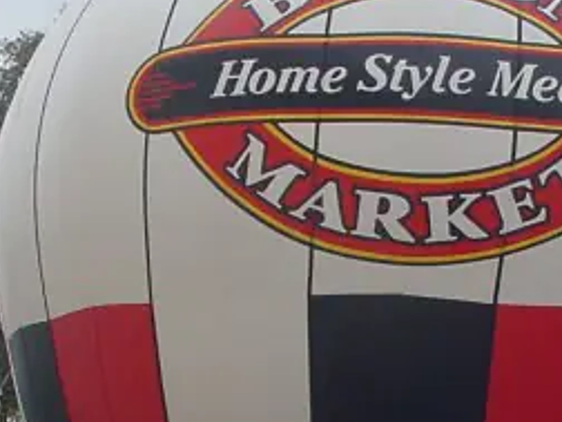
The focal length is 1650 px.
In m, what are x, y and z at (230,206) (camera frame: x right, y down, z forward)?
(-0.20, -0.02, 6.75)

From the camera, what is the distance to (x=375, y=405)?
660 cm

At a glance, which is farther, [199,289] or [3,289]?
[3,289]

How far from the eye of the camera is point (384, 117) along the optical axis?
6.63 metres

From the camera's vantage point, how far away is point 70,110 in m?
7.58

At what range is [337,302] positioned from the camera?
660 centimetres

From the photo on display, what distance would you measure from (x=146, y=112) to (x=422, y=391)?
1694 millimetres

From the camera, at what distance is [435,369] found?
6.58m

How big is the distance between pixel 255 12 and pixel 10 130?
1.90 meters

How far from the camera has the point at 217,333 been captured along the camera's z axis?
677 centimetres

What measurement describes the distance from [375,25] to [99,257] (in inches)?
61.3

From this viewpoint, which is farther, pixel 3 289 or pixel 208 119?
pixel 3 289

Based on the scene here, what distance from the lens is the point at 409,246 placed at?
21.5 feet

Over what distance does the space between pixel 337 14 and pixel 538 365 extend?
5.47 ft

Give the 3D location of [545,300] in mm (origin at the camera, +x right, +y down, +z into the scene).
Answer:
(1063, 358, 6603)

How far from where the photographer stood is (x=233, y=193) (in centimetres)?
676

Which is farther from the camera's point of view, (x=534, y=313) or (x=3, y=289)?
(x=3, y=289)

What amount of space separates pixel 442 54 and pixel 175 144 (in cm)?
118

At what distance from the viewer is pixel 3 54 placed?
1355 inches

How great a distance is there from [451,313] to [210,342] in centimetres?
100

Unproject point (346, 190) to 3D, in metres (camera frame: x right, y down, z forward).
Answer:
(0.26, -0.08, 6.57)
